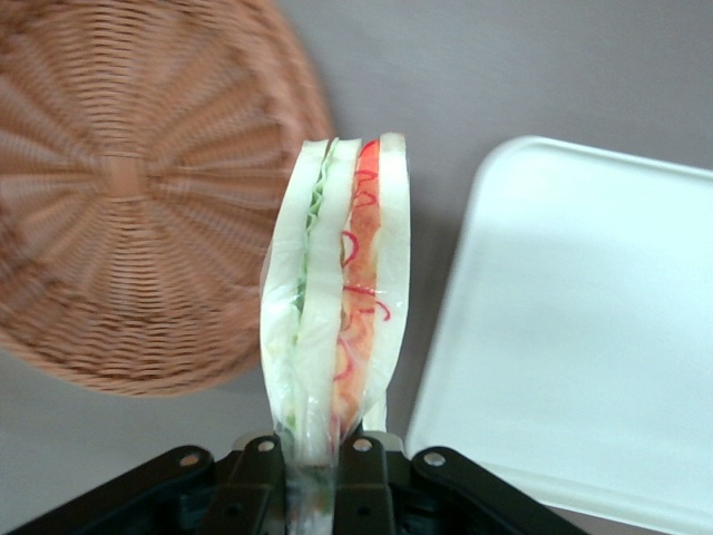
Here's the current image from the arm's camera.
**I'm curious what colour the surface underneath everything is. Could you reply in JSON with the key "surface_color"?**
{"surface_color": "grey"}

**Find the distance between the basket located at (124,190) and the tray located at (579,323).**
About 33.2cm, straight-line.

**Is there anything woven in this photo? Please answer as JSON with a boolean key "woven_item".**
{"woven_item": true}

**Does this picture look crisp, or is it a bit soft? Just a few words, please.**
A bit soft and blurry

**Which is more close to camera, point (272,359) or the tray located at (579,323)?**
point (272,359)

